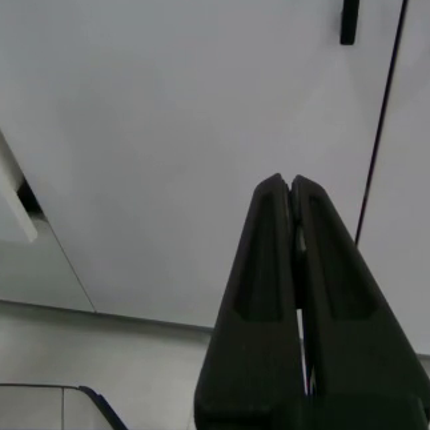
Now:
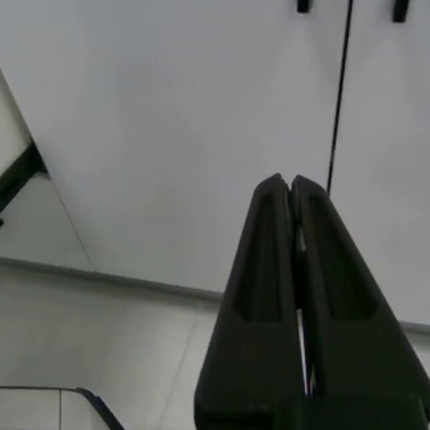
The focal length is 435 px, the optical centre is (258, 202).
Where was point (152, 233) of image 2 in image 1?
[160, 274]
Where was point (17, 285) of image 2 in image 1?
[9, 326]
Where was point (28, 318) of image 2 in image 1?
[23, 364]
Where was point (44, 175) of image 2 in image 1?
[38, 214]
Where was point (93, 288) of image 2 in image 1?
[93, 326]
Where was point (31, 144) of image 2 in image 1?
[23, 184]
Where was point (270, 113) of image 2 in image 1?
[300, 151]
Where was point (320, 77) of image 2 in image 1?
[359, 112]
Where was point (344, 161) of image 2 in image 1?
[380, 199]
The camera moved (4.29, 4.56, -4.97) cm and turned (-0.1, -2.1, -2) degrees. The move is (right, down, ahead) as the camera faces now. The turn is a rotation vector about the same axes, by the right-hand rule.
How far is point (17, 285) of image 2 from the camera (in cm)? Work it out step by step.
Same point in image 1: (9, 326)
Lens distortion: small
Without the rotation = (9, 326) rotated by (0.1, 2.1, 2) degrees = (26, 314)
Shift in y = 314 - 285 = 29 px
Pixels from centre = 314 - 202 = 112 px
Depth = (focal length · move down - pixels from centre · move ahead) / shift = (435 · 4.56 - 112 · (-4.97)) / 29 = (1983.6 - (-556.64)) / 29 = 2540.24 / 29 = 87.6 cm
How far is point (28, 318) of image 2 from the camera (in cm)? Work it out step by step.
Same point in image 1: (23, 364)
Lens distortion: small
Without the rotation = (23, 364) rotated by (0.1, 2.1, 2) degrees = (38, 352)
Shift in y = 352 - 318 = 34 px
Pixels from centre = 352 - 202 = 150 px
Depth = (focal length · move down - pixels from centre · move ahead) / shift = (435 · 4.56 - 150 · (-4.97)) / 34 = (1983.6 - (-745.5)) / 34 = 2729.1 / 34 = 80.3 cm
